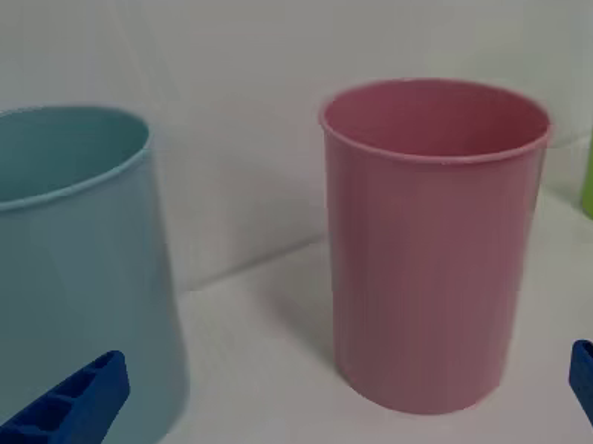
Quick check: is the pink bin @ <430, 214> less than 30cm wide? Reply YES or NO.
YES.
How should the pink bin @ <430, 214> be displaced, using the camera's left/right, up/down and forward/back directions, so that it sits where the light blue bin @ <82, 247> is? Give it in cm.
Left: 20.2cm, down: 1.8cm, back: 3.8cm.
